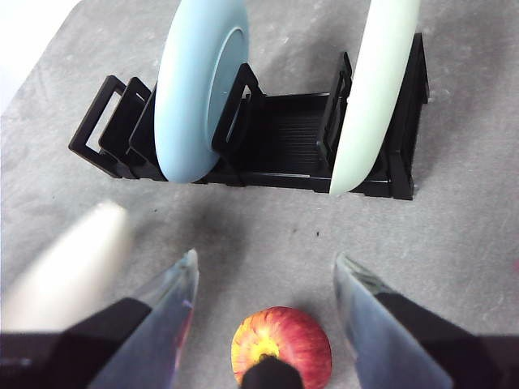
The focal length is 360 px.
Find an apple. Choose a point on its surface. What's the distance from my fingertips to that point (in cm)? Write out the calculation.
Where the fingertips would meet: at (265, 263), depth ~ 13.4 cm
Apple: at (284, 332), depth ~ 25.4 cm
Ahead = object depth - fingertip depth = 25.4 - 13.4 = 12.0 cm
Right of the fingertips ~ 1.3 cm
Down from the fingertips ~ 7.1 cm
Distance = sqrt(ahead**2 + right**2 + down**2) = sqrt(12.0**2 + 1.3**2 + 7.1**2) = 14.0 cm
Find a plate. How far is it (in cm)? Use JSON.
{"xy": [206, 49], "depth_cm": 28.2}
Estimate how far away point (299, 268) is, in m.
0.341
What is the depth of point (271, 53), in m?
0.503
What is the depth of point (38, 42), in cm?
83.2
